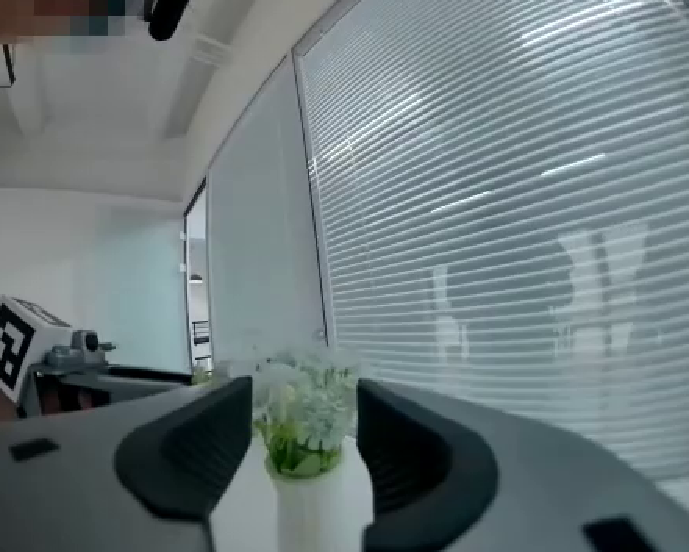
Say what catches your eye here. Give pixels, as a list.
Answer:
- white ribbed vase (325, 534)

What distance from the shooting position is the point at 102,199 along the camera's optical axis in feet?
5.348

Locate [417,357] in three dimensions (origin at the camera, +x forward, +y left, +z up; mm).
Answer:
(512, -166, -181)

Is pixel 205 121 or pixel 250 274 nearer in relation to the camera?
pixel 250 274

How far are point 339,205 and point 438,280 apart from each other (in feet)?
1.160

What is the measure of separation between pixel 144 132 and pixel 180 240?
4.894 ft

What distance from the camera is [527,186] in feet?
1.176

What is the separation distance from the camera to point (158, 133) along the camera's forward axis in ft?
6.675

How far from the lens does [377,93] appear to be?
0.562 metres

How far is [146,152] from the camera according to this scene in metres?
2.004

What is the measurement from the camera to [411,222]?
52.4cm

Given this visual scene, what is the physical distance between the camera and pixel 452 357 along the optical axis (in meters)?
0.460

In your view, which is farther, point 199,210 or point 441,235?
point 199,210

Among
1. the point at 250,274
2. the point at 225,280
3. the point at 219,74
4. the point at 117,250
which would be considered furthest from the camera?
the point at 117,250

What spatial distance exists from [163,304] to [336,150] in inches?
89.87

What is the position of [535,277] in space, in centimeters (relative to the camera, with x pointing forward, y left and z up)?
(35.9, -33.1, -0.5)

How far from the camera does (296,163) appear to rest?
31.63 inches

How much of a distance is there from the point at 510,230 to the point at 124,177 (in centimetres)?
327.1
